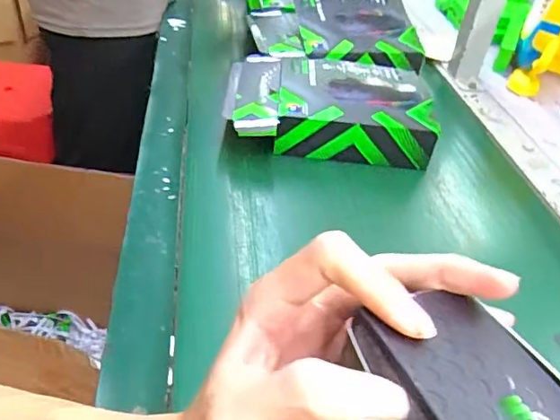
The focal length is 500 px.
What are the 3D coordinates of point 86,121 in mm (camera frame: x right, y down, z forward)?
(-427, -195, 1076)

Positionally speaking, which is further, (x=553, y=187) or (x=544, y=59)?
(x=544, y=59)

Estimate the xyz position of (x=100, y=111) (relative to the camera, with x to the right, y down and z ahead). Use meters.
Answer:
(-0.385, -0.211, 1.049)

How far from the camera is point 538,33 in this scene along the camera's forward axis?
28.81 inches

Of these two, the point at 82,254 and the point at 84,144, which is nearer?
the point at 82,254

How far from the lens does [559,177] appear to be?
61.1cm

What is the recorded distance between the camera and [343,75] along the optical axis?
636mm

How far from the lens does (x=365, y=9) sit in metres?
0.78

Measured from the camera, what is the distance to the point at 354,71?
25.49 inches

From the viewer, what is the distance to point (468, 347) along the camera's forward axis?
18.0cm

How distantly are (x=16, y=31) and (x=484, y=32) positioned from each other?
5.384 feet

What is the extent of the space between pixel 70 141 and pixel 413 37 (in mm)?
773

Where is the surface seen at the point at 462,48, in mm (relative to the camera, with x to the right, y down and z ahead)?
(275, -244, 777)

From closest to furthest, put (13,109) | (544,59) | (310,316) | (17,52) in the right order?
(310,316) < (544,59) < (13,109) < (17,52)

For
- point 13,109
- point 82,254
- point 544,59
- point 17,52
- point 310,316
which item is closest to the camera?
point 310,316

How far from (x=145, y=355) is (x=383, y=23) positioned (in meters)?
0.62

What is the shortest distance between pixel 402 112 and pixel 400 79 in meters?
0.10

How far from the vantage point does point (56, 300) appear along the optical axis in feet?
3.52

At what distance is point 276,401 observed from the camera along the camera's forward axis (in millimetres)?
156

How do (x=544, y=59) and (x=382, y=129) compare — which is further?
(x=544, y=59)

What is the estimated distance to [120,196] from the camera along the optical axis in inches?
33.77

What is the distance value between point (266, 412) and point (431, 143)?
1.551ft

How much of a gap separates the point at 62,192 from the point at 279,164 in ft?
1.53
